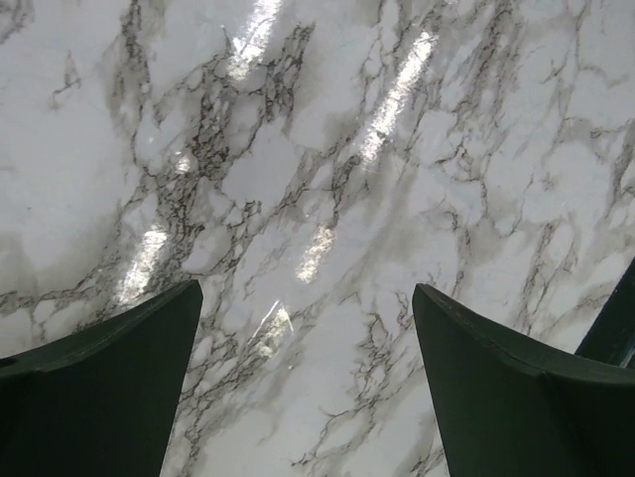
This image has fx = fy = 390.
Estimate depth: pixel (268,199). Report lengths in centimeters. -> 27.3
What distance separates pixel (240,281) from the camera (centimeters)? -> 28.1
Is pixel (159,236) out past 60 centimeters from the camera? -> no
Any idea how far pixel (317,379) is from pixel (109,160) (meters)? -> 0.221
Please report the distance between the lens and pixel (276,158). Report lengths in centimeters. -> 26.8
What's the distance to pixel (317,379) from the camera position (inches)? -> 12.4
